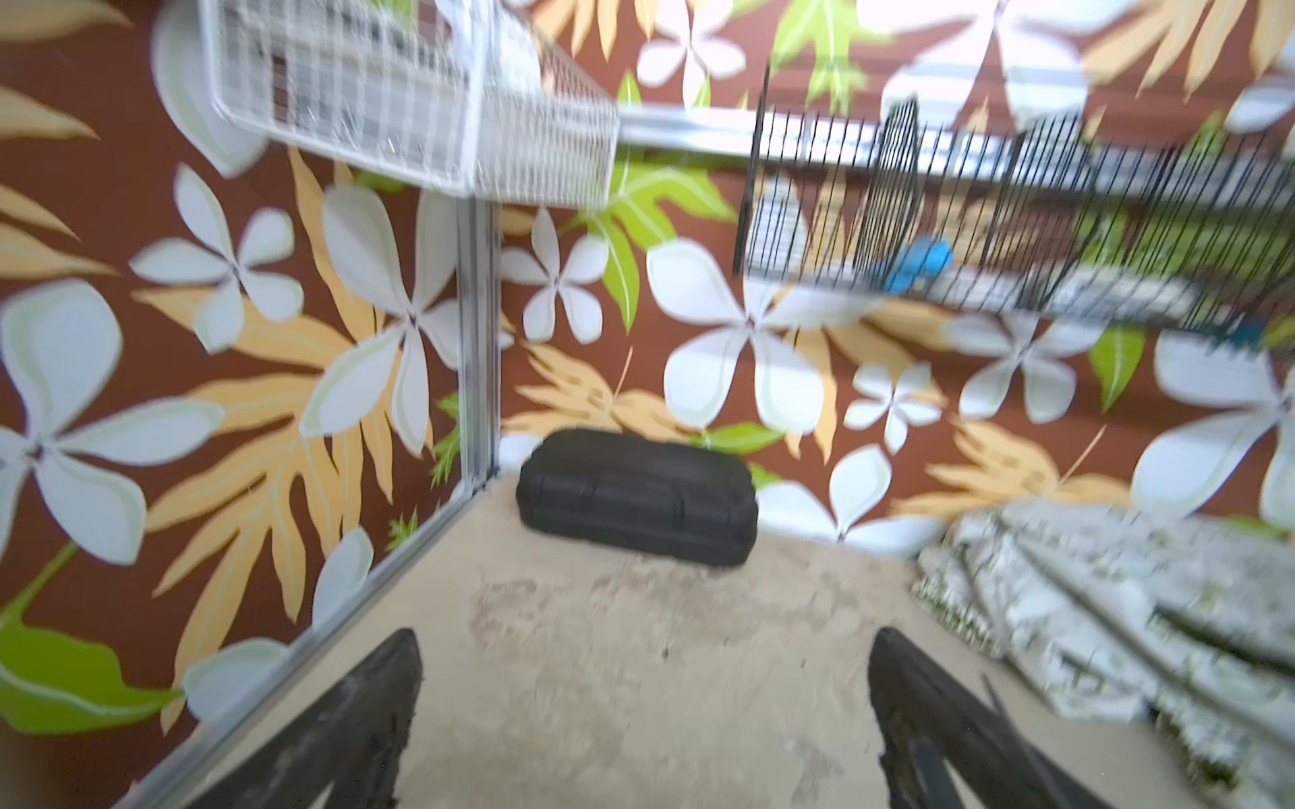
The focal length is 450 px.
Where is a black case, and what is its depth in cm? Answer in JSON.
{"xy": [618, 490], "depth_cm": 44.6}
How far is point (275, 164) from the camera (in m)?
0.297
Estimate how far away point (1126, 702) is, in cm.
35.5
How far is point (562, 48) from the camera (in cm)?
46.1
